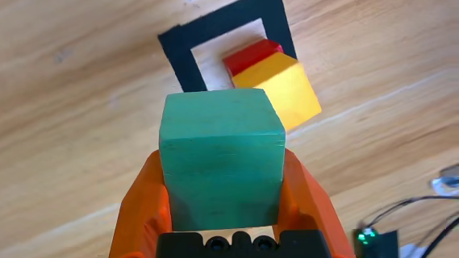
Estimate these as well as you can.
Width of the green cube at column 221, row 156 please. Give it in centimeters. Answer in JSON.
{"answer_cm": 3.9}
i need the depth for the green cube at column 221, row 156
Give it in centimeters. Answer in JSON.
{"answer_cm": 10.2}
